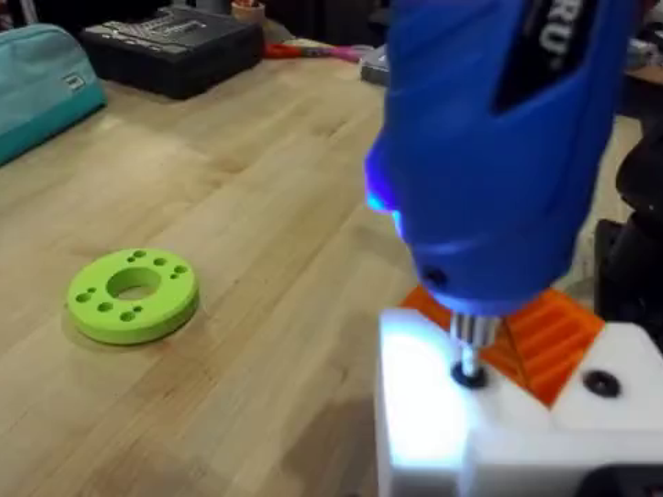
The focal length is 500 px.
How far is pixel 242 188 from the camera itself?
0.54m

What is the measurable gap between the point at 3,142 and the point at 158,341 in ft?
1.03

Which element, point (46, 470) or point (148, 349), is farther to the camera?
point (148, 349)

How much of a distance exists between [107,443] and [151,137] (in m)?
0.40

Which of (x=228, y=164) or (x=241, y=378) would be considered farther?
(x=228, y=164)

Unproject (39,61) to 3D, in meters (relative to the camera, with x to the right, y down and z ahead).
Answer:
(-0.320, -0.206, 0.573)

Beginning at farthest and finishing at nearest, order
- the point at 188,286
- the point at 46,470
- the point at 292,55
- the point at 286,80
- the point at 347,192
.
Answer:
the point at 292,55, the point at 286,80, the point at 347,192, the point at 188,286, the point at 46,470

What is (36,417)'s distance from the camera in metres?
0.31

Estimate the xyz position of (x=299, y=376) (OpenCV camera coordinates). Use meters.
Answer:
(-0.022, 0.088, 0.349)

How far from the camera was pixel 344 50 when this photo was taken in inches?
36.50

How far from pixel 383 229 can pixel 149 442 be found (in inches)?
11.26

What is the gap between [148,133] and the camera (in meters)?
0.61

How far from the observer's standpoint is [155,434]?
306mm

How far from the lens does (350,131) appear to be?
2.203 feet

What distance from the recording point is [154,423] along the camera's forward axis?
31.2cm

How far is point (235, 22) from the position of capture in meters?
0.81

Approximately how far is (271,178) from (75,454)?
33.7cm

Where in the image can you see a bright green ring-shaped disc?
[134, 293]
